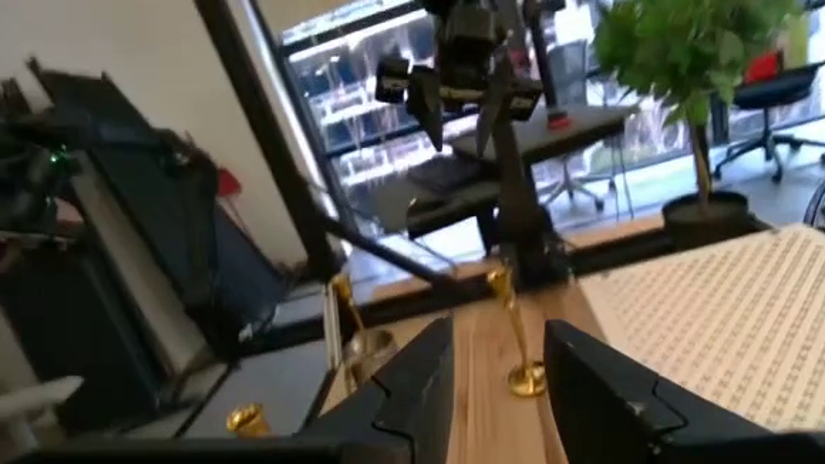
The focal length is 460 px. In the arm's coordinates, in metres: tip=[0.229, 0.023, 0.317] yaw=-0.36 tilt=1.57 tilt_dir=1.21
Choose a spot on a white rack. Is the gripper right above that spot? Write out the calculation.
White rack: pixel (761, 315)
Going straight down, the gripper lands: below the image
Gap right in the image ≈ 0.179 m
Gap up in the image ≈ 0.225 m
Image right, in the arm's axes = (cos(yaw), sin(yaw)) = (cos(-0.36), sin(-0.36)) = (0.936, -0.352)
Image up, in the arm's axes = (-sin(yaw), cos(yaw)) = (0.352, 0.936)
Move = gap right × image right + gap up × image up = 0.179 × (0.936, -0.352) + 0.225 × (0.352, 0.936) = (0.247, 0.148) m
Goal = tip + move = (0.229, 0.023) + (0.247, 0.148) = (0.476, 0.171) m
Length of the move = √(0.247² + 0.148²) = 0.288 m
Lined up (within 0.02 m)? 0.288 ≥ 0.02, so no
